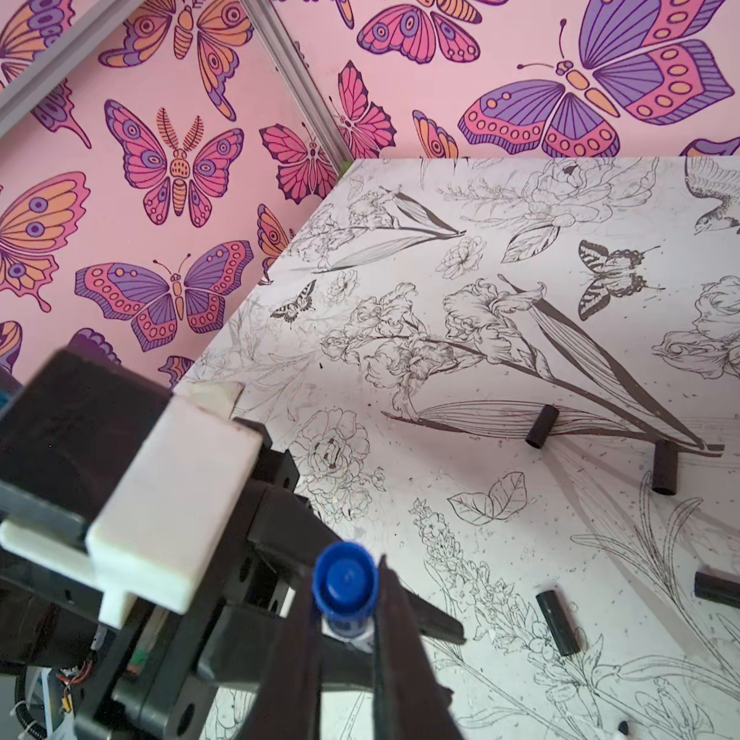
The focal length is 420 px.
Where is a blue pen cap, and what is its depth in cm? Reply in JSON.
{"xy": [343, 571], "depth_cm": 8.2}
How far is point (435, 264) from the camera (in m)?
0.530
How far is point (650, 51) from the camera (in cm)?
39.3
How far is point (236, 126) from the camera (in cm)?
71.6
